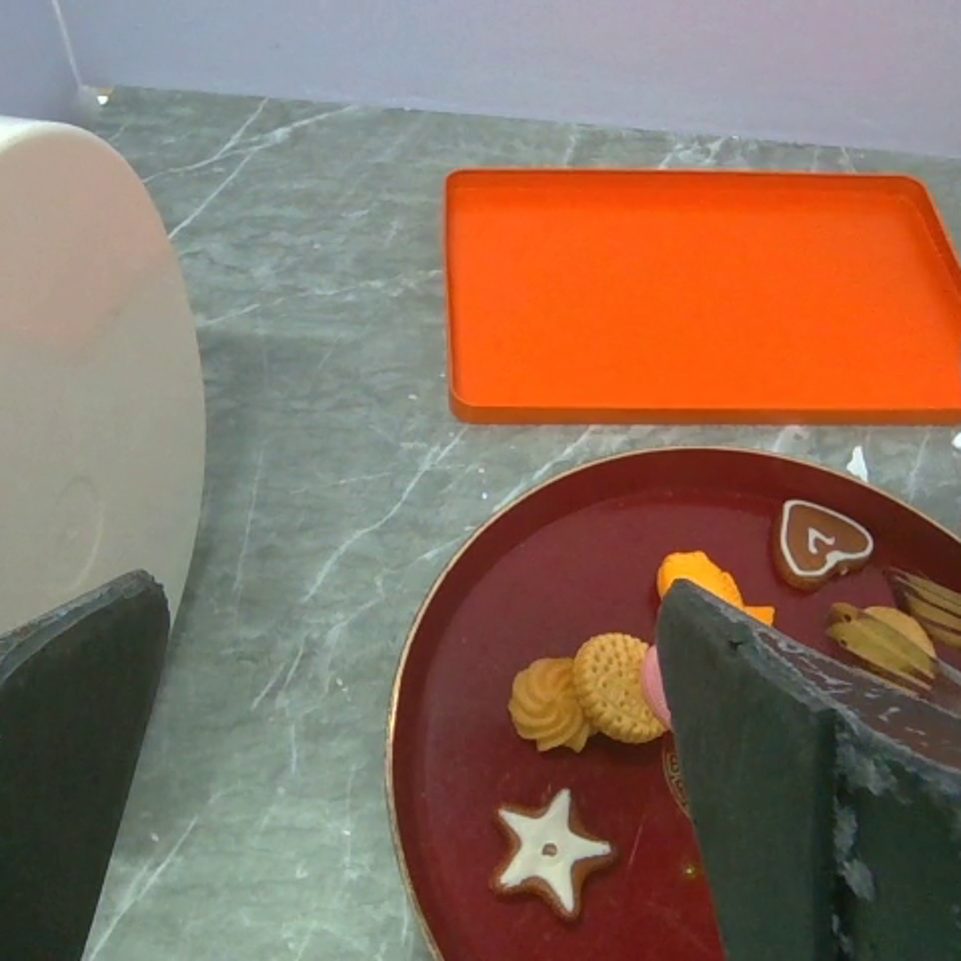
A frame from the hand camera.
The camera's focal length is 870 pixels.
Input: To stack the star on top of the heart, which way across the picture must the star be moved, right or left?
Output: Right
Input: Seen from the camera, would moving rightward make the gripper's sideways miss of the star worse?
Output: No
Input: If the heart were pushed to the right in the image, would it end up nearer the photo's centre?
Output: No
